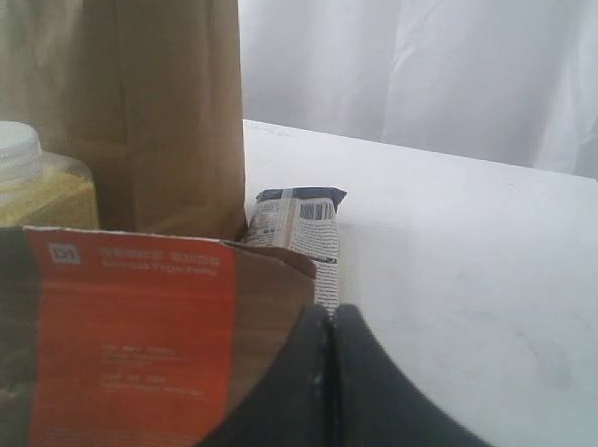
Are the jaws nearer the packet at (302, 228) or the bag at (160, 103)?
Closest is the bag.
What is the distance that the fingertips are from the bottle at (31, 177)? Roughly is fine.
About 0.23 m.
What lateral correction lines the TCP up with the pouch at (132, 353)? Roughly is fine.
Looks like 0.06 m left.
How far forward is the pouch at (132, 353), measured from the fingertips along where the gripper points? Roughly is fine.
Roughly 0.04 m ahead of the tips.
